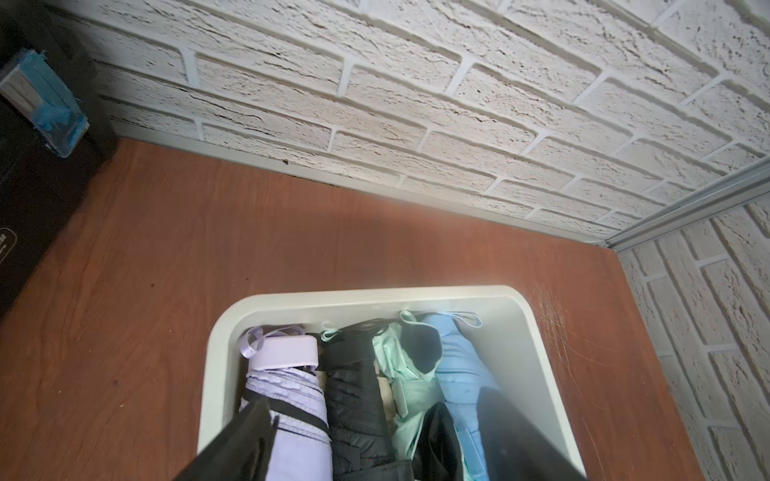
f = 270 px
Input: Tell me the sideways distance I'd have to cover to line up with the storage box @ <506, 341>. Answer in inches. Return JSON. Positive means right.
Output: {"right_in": 5.5}
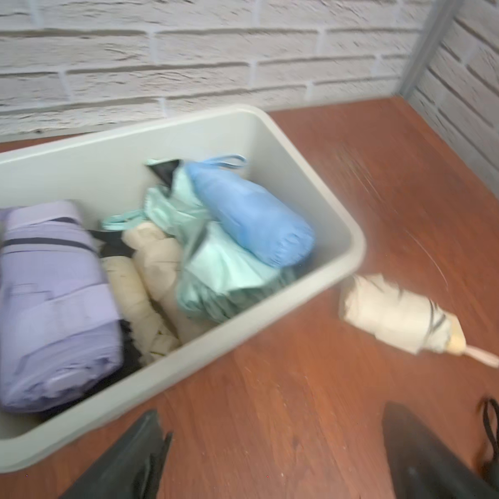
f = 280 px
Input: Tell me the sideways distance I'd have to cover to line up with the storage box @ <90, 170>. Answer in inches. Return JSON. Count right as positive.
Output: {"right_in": -6.9}
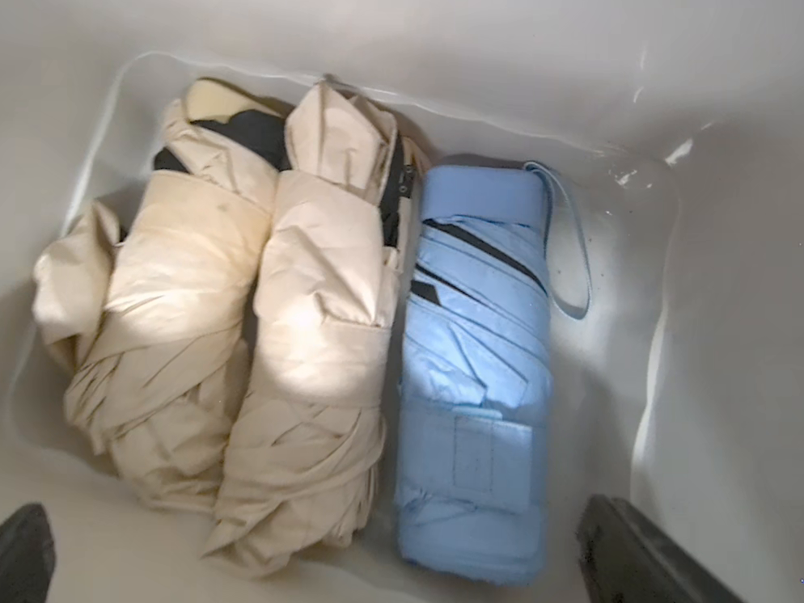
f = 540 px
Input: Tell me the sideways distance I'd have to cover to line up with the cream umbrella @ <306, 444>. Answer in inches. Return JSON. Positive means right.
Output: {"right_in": -0.4}
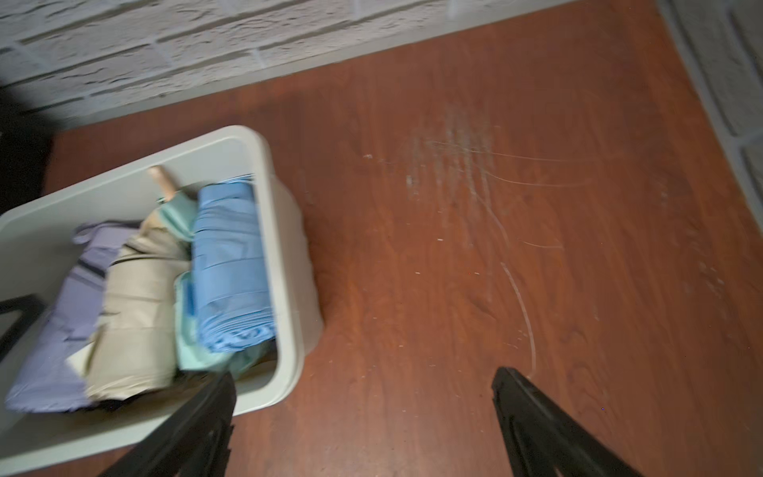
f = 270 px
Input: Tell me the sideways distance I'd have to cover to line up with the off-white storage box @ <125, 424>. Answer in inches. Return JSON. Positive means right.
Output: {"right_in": -7.3}
